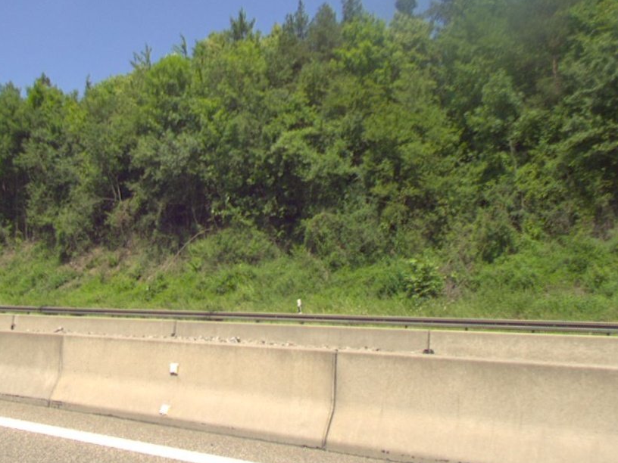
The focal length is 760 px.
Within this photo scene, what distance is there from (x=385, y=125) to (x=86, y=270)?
20.8m

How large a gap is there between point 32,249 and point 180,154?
50.7 ft

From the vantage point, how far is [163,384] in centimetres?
758

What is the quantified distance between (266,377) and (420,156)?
30.5m

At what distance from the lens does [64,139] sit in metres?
51.5

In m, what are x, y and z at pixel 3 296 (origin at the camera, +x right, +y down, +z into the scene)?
(-19.40, 3.99, 45.59)

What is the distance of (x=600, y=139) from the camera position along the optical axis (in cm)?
3478

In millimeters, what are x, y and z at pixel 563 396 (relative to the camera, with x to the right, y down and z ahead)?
(1743, 1151, 5873)

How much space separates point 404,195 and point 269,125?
9.63m

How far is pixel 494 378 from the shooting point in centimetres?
613

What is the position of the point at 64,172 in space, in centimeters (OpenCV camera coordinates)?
(-1628, -400, 4904)

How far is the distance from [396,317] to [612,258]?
8.22m

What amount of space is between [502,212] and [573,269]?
4.06m

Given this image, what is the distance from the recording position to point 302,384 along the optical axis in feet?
22.5

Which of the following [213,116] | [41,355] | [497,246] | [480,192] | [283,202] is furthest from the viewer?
[213,116]

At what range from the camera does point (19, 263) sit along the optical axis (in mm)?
50079

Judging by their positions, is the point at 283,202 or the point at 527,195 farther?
the point at 283,202

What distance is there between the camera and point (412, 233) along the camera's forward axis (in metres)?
37.6

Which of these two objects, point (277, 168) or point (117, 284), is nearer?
point (277, 168)

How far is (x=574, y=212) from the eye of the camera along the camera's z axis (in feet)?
111

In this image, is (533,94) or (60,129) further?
(60,129)

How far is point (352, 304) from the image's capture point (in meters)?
33.9

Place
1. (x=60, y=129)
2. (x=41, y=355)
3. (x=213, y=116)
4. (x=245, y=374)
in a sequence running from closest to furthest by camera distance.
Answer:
(x=245, y=374) → (x=41, y=355) → (x=213, y=116) → (x=60, y=129)
